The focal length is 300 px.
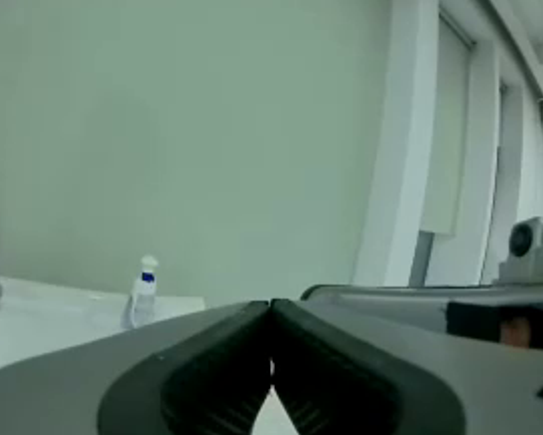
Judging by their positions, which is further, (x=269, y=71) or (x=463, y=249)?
(x=463, y=249)

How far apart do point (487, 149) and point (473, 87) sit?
468 mm

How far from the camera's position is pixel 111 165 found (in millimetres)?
732

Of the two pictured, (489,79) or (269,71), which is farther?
(489,79)

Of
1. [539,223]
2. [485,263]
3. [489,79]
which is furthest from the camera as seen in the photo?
[485,263]

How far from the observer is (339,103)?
3.684 ft

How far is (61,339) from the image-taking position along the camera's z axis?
496mm

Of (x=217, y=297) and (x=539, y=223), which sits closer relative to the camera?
(x=539, y=223)

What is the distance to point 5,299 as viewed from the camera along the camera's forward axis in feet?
1.635

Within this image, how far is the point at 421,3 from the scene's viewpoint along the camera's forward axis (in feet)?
3.776

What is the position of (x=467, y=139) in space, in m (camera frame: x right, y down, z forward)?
(1.335, -0.489, 1.790)

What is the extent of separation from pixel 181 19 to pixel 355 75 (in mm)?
747

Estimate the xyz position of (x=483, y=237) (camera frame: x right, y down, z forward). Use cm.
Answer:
(133.3, 16.6, 170.5)

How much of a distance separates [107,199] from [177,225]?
21.1 cm

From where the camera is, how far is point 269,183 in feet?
3.302

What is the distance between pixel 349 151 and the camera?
1.187m

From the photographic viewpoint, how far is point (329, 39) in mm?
1047

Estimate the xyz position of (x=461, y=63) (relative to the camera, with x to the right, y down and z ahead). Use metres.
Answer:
(1.330, -1.019, 1.704)

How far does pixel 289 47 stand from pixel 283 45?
27mm

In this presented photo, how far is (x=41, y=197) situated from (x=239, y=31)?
76.1 cm

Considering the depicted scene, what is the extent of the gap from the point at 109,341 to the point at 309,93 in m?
1.086

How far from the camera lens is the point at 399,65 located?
47.89 inches

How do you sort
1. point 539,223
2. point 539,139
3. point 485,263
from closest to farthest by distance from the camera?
point 539,223 → point 485,263 → point 539,139
